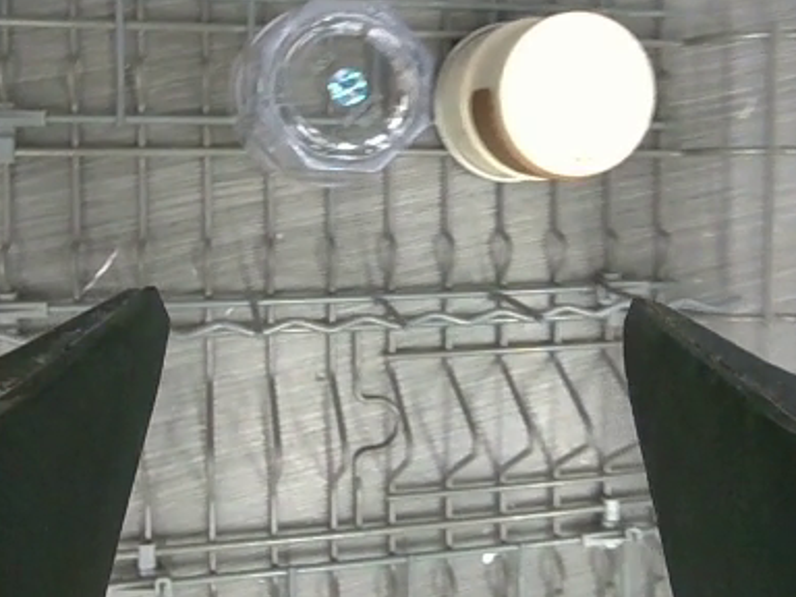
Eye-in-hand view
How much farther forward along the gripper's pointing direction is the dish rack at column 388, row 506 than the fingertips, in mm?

63 mm.

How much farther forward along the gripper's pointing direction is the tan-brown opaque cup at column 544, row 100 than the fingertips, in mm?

153 mm.

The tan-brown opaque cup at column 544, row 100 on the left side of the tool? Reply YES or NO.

NO.

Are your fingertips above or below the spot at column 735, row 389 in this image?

Above.

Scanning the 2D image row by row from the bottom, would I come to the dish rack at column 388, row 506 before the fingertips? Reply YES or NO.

YES.

